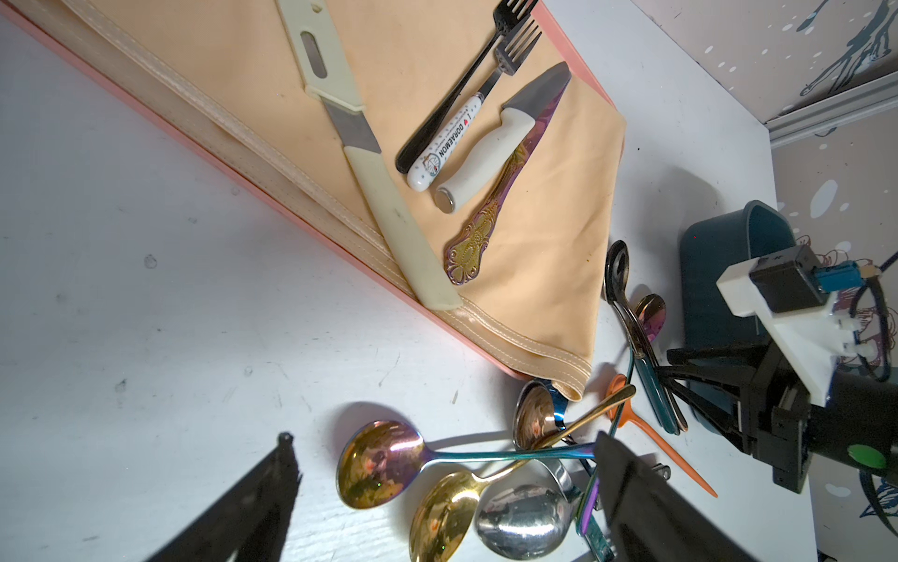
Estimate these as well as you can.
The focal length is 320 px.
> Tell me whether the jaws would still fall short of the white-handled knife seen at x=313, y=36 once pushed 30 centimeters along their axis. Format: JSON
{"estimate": false}
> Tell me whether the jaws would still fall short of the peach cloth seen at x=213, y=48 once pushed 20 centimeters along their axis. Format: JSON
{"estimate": false}
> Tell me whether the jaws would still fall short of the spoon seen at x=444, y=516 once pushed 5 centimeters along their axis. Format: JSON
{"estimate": false}
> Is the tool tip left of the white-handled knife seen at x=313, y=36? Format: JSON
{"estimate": false}
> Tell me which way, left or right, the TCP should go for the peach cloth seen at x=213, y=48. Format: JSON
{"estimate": "left"}
